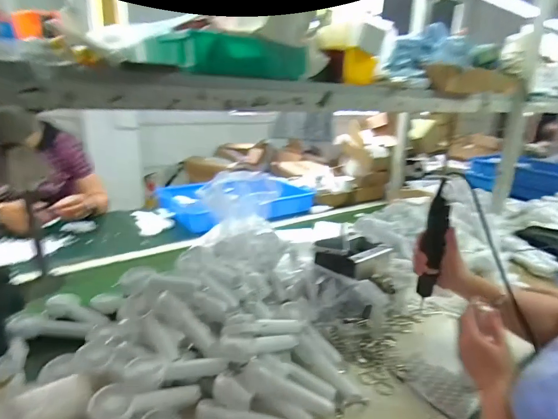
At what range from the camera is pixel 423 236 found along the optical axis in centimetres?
68.5

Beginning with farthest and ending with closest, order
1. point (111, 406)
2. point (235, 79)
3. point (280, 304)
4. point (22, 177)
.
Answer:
point (280, 304)
point (235, 79)
point (111, 406)
point (22, 177)

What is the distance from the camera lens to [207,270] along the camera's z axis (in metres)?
0.719

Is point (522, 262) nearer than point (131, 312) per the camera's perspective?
No

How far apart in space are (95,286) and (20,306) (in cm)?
43.7

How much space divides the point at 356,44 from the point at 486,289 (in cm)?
57.3

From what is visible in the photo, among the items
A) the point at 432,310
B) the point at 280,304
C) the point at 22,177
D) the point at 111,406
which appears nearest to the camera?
the point at 22,177

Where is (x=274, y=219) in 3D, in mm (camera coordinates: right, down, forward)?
(-16, 37, 1377)

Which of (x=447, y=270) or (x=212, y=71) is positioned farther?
(x=447, y=270)

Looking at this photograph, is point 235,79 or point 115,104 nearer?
point 115,104

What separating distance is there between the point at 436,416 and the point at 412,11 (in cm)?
145.3

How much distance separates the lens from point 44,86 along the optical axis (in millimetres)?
469

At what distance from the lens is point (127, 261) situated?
96.0 centimetres

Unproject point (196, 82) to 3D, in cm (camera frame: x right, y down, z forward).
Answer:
(-13.6, -20.9, 59.3)

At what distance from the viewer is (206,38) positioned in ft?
1.857

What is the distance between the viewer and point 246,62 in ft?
2.078

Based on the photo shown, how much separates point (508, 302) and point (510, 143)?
808mm

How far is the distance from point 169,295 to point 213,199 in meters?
0.436

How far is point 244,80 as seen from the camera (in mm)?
649

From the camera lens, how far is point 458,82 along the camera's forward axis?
3.635ft

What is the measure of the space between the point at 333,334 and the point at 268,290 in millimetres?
179

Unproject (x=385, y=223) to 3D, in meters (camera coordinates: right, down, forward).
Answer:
(0.337, 0.044, 1.141)

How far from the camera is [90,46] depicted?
0.553 meters
